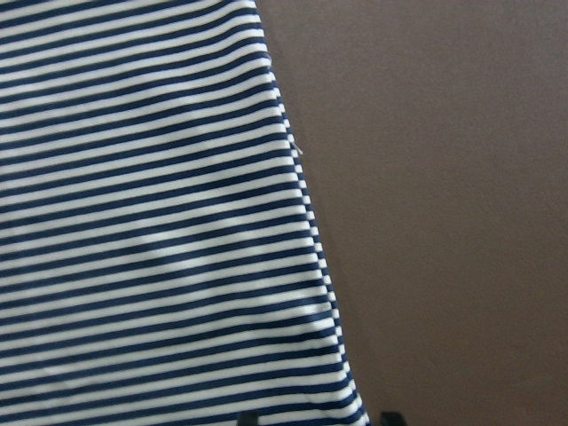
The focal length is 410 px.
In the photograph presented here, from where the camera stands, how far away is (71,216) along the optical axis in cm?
17.0

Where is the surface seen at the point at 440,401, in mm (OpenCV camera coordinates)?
(60, 74, 159)

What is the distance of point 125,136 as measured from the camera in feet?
0.56

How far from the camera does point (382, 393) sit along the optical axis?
0.16 meters

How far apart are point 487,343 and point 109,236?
0.16 metres

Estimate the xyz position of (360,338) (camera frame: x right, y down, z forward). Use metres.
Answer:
(0.030, 0.050, 0.161)

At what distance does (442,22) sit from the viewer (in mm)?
169

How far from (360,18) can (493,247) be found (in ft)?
0.35

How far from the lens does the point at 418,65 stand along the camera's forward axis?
0.17m

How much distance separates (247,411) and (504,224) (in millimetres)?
125

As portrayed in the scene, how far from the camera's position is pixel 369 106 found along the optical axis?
167 millimetres

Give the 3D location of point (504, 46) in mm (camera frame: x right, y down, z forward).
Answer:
(90, -68, 168)

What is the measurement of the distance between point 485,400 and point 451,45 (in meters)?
0.14

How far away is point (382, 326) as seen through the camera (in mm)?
161

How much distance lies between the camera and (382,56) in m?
0.17

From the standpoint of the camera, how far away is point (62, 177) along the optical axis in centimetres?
17.1

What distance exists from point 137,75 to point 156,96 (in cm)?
1.3

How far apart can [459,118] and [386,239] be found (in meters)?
0.06
